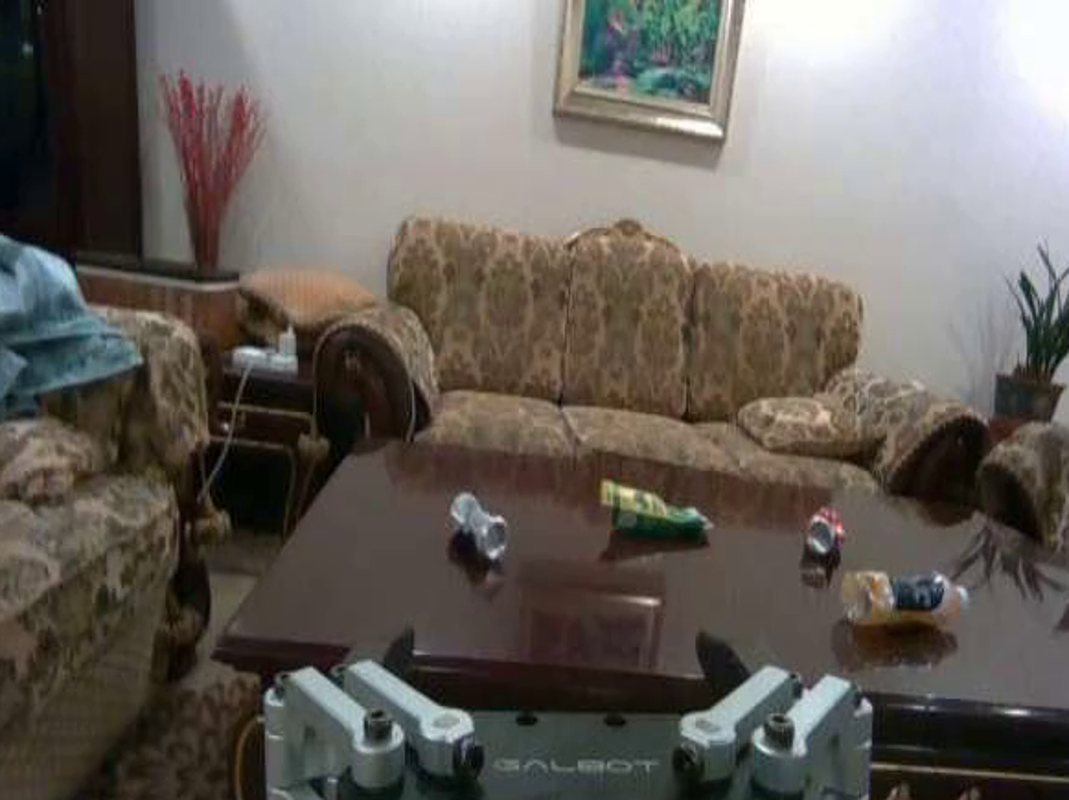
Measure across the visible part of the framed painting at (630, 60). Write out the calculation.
Real span ≈ 77.2 cm
Opposite edges: (562, 53), (734, 71)
Span in pixels = √((734 - 562)² + (71 - 53)²) = 173 px
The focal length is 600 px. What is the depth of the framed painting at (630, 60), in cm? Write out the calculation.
Depth = focal length × real span / span in pixels = 600 × 77.2 / 173 = 267.7 cm
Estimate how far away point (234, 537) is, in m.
2.173
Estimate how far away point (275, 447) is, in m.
2.047
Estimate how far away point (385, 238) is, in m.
2.725
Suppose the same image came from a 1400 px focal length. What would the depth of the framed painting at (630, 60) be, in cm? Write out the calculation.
Depth = focal length × real span / span in pixels = 1400 × 77.2 / 173 = 624.7 cm
